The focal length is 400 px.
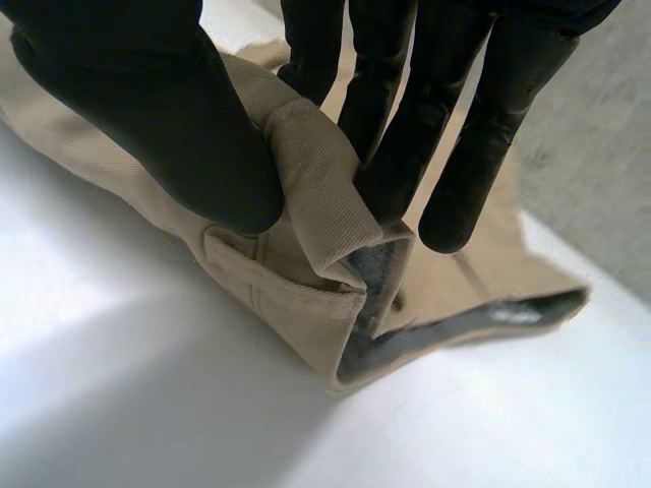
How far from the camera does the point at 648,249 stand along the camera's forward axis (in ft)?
1.77

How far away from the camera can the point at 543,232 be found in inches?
23.15

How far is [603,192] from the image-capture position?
1.821 feet

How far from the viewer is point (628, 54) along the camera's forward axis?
1.664 ft

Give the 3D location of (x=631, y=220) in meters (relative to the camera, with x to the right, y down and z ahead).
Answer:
(0.424, -0.028, 0.544)

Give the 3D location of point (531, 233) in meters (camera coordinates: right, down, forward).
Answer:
(0.300, -0.011, 0.571)

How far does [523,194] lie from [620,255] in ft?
0.51

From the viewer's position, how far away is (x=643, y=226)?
0.54 meters

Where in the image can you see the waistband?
(316, 194)

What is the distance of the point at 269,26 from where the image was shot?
71.2 cm

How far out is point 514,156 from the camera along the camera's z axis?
1.990 feet

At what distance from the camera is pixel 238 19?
666 millimetres
